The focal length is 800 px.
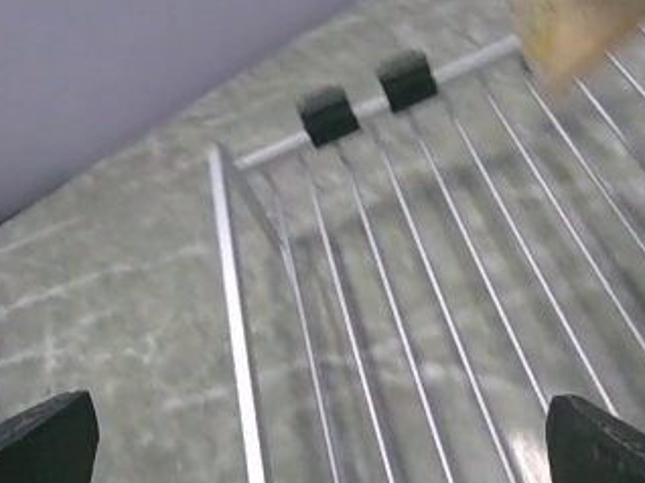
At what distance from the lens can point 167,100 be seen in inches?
29.91

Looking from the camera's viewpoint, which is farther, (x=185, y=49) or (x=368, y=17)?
(x=185, y=49)

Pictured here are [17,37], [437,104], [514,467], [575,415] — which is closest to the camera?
[575,415]

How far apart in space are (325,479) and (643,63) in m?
0.329

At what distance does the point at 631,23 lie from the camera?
0.975ft

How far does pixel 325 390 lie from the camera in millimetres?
433

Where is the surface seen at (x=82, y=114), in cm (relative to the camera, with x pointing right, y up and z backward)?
(-21.7, 11.3, -73.9)

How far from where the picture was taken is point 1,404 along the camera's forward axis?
1.776 ft

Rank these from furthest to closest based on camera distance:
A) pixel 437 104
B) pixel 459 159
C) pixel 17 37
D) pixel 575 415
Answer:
1. pixel 17 37
2. pixel 437 104
3. pixel 459 159
4. pixel 575 415

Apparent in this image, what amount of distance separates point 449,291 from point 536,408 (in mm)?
95

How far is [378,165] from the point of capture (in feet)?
1.799

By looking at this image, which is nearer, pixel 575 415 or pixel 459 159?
pixel 575 415

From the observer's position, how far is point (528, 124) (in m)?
0.515

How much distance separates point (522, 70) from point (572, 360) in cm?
24.5

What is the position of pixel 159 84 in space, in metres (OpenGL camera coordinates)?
(-0.149, 0.143, -0.750)

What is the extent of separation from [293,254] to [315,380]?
0.105m

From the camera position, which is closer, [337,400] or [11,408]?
[337,400]

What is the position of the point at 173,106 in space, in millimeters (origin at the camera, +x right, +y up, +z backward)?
(-140, 125, -767)

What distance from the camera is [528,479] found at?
350 mm

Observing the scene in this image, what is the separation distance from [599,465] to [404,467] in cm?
27.5

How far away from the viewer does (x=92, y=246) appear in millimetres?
627

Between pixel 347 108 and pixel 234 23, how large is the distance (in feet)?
1.028

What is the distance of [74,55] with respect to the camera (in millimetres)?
709
